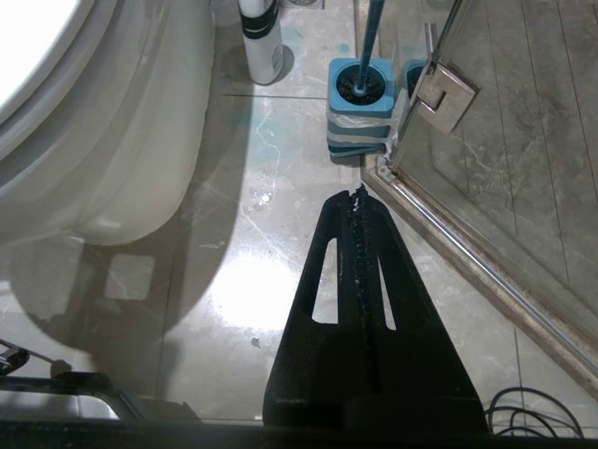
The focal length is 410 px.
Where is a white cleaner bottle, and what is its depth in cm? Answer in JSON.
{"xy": [260, 40], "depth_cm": 70.1}
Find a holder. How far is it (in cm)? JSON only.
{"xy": [361, 93], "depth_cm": 62.8}
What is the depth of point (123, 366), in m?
0.629
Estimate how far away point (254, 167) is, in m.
0.749
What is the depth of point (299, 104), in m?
0.797
